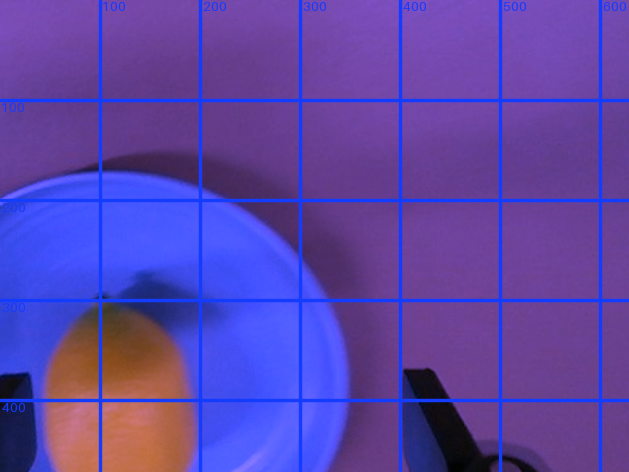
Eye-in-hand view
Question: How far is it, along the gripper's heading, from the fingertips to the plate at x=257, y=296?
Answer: roughly 11.6 cm

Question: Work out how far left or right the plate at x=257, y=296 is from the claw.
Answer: right 1.1 cm

